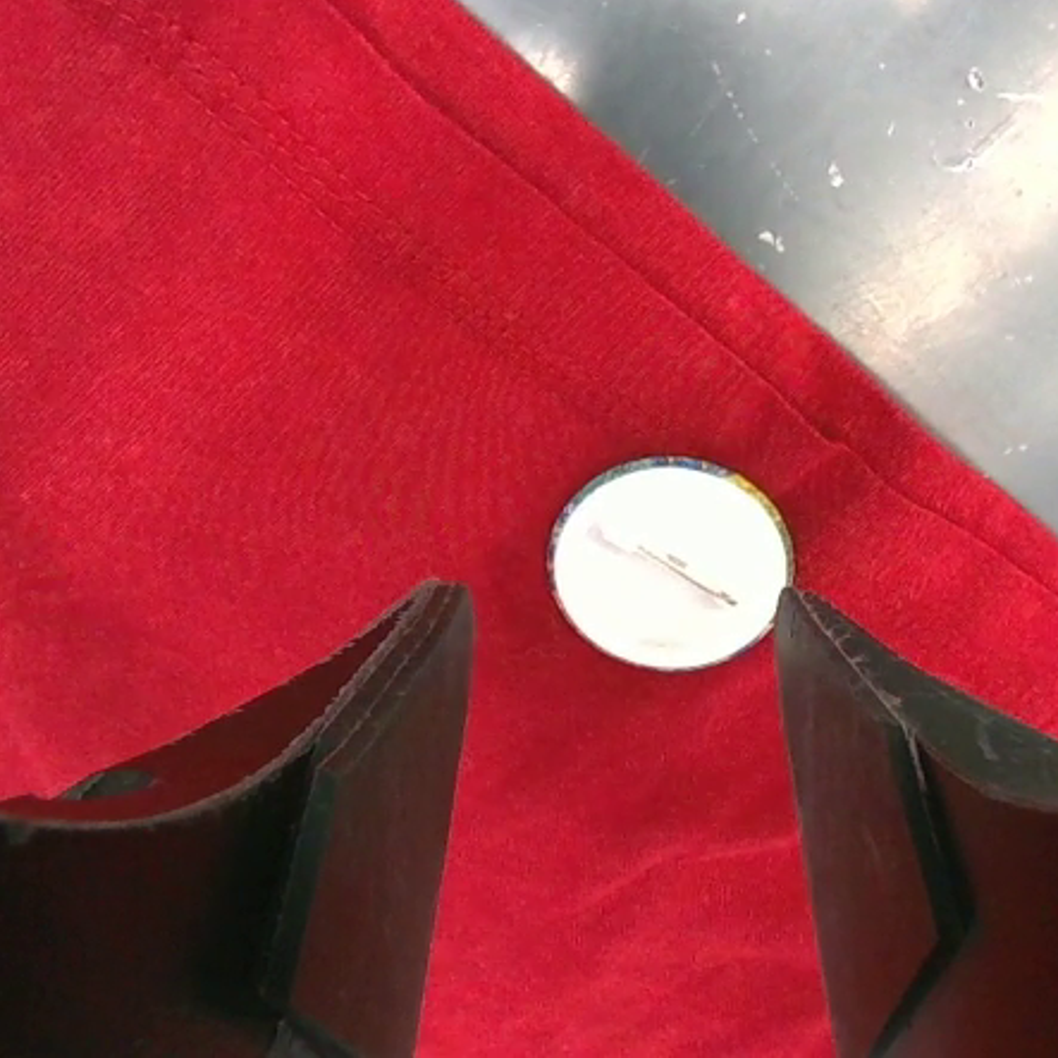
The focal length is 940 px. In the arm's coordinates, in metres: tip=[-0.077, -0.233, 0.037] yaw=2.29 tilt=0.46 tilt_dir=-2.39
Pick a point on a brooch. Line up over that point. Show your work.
Brooch: pixel (667, 567)
Spot straight below the gripper: (623, 551)
Error right in the picture ~ 0.008 m
Error up in the picture ~ -0.003 m
Picture right, in the arm's axes = (cos(yaw), sin(yaw)) = (cos(2.29), sin(2.29)) = (-0.659, 0.752)
Picture up, in the arm's axes = (-sin(yaw), cos(yaw)) = (-0.752, -0.659)
Move = error right * picture right + error up * picture up = 0.008 * (-0.659, 0.752) + (-0.003) * (-0.752, -0.659) = (-0.003, 0.008) m
New position = tip + move = (-0.077, -0.233) + (-0.003, 0.008) = (-0.080, -0.225) m
Distance to move = sqrt((-0.003)**2 + 0.008**2) = 0.009 m
Lined up already (within 0.02 m)? 0.009 < 0.02, so yes
